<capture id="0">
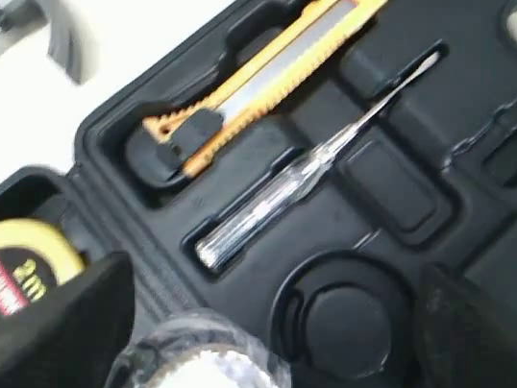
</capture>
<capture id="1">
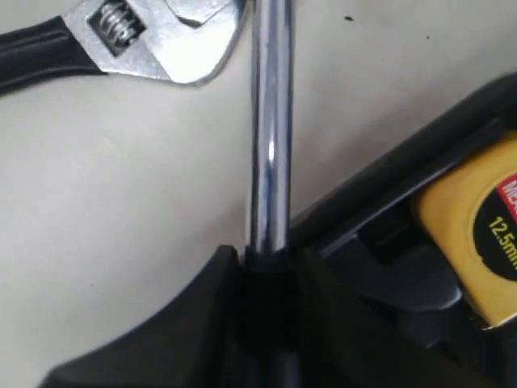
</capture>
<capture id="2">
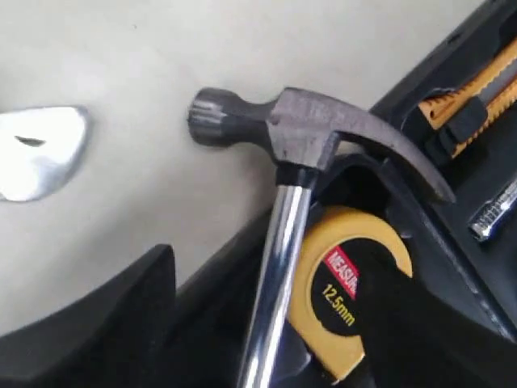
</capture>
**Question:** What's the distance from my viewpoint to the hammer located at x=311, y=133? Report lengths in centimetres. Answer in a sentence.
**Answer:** The z-distance from the camera to the hammer located at x=311, y=133 is 12.9 centimeters.

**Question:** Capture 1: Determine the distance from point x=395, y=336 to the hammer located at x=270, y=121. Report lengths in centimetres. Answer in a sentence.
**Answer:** The straight-line distance between point x=395, y=336 and the hammer located at x=270, y=121 is 6.4 centimeters.

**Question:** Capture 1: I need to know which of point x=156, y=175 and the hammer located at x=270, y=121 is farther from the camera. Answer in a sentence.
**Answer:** Of the pair point x=156, y=175 and the hammer located at x=270, y=121, the one farther out is point x=156, y=175.

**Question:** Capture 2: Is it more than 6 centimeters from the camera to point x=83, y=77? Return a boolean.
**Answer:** True

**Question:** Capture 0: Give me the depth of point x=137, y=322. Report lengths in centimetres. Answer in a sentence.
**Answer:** Point x=137, y=322 sits 19.7 centimeters from the camera.

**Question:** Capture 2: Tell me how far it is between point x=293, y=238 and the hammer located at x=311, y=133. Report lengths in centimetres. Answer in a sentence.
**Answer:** The vector from point x=293, y=238 to the hammer located at x=311, y=133 has a length of 3.5 centimeters.

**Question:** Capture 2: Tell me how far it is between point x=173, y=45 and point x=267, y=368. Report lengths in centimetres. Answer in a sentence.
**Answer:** The direct distance between point x=173, y=45 and point x=267, y=368 works out to 12.9 centimeters.

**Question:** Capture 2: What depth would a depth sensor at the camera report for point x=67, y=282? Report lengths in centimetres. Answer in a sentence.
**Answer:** Point x=67, y=282 sits 15.1 centimeters from the camera.

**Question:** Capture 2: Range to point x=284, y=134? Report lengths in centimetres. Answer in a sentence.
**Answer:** Point x=284, y=134 appears at a camera distance of 13.0 centimeters.

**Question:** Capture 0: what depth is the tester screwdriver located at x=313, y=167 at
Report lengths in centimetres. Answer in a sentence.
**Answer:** From where the picture was taken, the tester screwdriver located at x=313, y=167 is about 21.1 centimeters away.

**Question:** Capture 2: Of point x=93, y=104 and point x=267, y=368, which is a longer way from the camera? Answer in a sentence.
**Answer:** Out of point x=93, y=104 and point x=267, y=368, the one further from the camera is point x=93, y=104.

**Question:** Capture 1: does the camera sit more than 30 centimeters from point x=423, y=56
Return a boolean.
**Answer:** False

